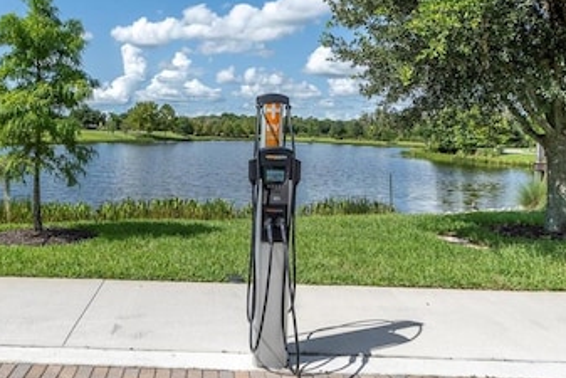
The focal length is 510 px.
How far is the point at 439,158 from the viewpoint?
4347cm

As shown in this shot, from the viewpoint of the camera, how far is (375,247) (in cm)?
723

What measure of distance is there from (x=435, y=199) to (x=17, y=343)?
15.9 meters

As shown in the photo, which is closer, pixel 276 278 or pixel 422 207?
pixel 276 278

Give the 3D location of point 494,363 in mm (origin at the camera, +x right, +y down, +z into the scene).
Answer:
(1369, 1138, 3909)

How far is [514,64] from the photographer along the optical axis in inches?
270

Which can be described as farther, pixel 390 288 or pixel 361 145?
pixel 361 145

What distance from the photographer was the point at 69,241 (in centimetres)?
684

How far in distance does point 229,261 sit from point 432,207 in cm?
1080

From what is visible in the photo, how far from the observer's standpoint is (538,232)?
863 cm

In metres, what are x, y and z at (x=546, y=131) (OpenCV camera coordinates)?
(3.83, -0.91, 8.37)

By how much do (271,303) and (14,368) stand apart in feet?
5.58

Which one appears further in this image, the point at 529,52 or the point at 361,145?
the point at 361,145

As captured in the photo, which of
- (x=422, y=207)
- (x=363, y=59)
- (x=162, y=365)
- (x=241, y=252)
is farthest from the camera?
(x=422, y=207)

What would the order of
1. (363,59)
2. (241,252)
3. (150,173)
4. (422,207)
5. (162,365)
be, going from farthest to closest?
(150,173) → (422,207) → (363,59) → (241,252) → (162,365)

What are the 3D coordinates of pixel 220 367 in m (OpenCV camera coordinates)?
(-0.43, 1.15, 3.50)

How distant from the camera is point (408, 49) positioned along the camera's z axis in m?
6.80

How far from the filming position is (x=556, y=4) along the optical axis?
724cm

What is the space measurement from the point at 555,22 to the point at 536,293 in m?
3.77

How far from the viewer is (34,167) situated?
264 inches

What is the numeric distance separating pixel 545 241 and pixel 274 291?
5.85m

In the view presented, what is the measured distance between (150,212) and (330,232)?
158 inches

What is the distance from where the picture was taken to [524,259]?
6767 mm
